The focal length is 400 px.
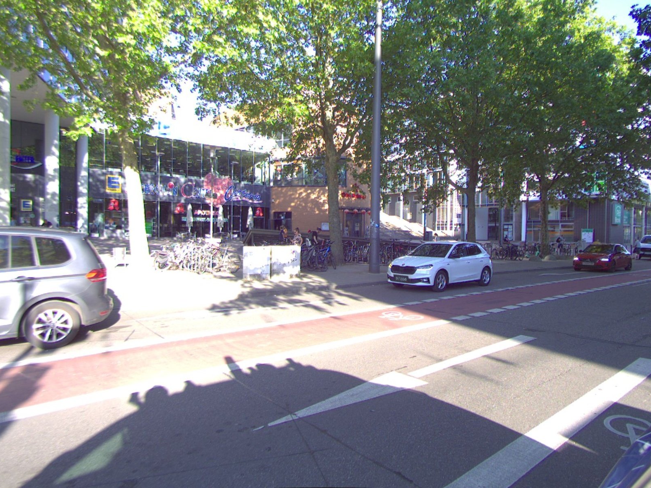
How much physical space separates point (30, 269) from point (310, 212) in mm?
40239

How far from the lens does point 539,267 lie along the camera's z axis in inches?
817

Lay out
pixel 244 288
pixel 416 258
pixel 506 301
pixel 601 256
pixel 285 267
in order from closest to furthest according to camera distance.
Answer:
pixel 506 301 → pixel 244 288 → pixel 416 258 → pixel 285 267 → pixel 601 256

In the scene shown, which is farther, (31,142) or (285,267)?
(31,142)

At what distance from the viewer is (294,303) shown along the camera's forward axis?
9.08 meters

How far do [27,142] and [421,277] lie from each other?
134 feet

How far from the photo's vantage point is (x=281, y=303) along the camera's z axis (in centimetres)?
929

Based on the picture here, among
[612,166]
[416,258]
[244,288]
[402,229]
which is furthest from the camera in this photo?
[402,229]

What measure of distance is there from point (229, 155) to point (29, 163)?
69.2ft

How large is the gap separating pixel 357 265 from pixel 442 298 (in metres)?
7.93

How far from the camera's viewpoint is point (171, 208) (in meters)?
40.1

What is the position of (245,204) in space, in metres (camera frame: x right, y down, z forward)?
(-8.89, -4.24, 44.93)

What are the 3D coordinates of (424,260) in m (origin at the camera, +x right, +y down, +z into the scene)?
(2.87, 0.47, 11.72)

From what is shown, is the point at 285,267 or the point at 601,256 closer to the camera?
the point at 285,267

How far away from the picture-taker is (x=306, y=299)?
9780 mm

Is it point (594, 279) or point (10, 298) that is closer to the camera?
point (10, 298)

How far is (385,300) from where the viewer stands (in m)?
9.80

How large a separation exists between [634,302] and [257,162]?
16.8 m

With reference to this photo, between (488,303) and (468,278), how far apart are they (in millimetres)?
3367

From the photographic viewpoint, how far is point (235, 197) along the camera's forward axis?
4427cm

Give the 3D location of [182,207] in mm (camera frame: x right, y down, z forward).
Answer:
(-14431, -3555, 40630)

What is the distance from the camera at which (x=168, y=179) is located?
39858 millimetres

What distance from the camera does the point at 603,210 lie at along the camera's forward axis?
172ft
